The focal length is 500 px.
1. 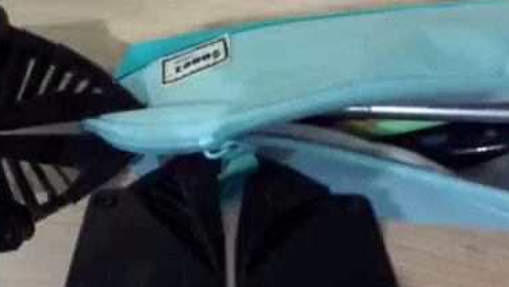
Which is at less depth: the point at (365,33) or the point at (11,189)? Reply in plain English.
The point at (365,33) and the point at (11,189) differ in depth, and the closer of them is the point at (11,189).
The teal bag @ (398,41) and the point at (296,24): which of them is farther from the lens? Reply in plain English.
Ranking the teal bag @ (398,41) and the point at (296,24) by depth, the farther comes out as the point at (296,24).
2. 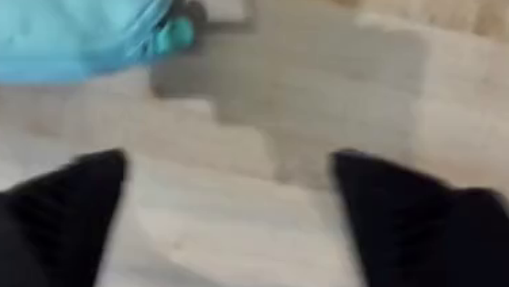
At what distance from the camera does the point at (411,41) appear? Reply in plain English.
From the viewpoint of this photo, the point at (411,41) is 33 cm away.
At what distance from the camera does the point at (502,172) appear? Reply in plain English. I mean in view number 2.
Judging by eye, the point at (502,172) is 37 cm from the camera.
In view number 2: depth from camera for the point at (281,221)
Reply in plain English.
From the lens, the point at (281,221) is about 39 cm away.
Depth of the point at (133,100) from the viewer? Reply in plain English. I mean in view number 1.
The distance between the lens and the point at (133,100) is 20 cm.
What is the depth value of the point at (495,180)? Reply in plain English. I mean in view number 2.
The point at (495,180) sits 37 cm from the camera.
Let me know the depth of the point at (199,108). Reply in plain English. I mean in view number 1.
The distance between the lens and the point at (199,108) is 18 cm.
